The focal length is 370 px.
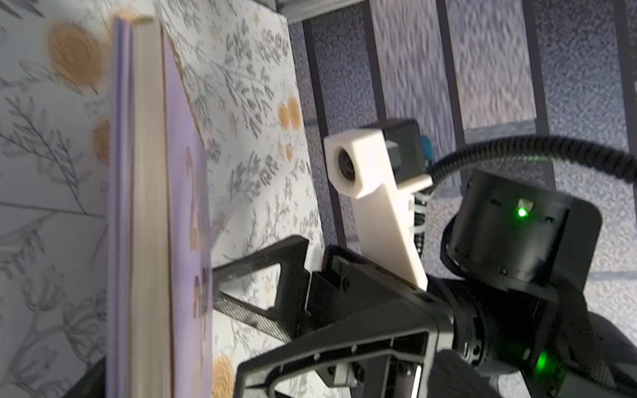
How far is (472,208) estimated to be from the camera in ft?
0.822

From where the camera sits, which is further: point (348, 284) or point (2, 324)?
point (348, 284)

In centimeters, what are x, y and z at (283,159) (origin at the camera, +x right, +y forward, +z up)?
(-3.9, 39.2, 4.1)

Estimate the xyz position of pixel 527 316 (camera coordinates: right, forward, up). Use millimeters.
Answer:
(131, 263, -68)

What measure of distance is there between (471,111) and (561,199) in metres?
0.284

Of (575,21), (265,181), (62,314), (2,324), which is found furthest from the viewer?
(575,21)

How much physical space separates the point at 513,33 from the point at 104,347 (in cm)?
51.2

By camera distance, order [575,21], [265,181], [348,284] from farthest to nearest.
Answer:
[575,21] → [265,181] → [348,284]

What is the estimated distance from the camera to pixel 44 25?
0.137 meters

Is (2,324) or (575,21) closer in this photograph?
(2,324)

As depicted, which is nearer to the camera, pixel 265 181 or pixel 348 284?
pixel 348 284

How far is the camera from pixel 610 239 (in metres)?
0.490

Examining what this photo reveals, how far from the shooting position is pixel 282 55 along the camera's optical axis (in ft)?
1.372

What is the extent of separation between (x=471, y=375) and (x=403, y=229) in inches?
4.62

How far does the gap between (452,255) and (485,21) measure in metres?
0.338

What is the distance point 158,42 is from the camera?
0.071 meters

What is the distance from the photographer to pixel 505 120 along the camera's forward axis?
19.15 inches

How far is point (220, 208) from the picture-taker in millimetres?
260

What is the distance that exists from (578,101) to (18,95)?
54.0cm

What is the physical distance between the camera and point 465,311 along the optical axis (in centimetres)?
23.5

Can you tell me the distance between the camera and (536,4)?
17.67 inches

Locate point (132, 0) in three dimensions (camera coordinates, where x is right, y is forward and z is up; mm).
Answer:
(-105, 188, 105)

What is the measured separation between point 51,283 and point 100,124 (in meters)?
0.069
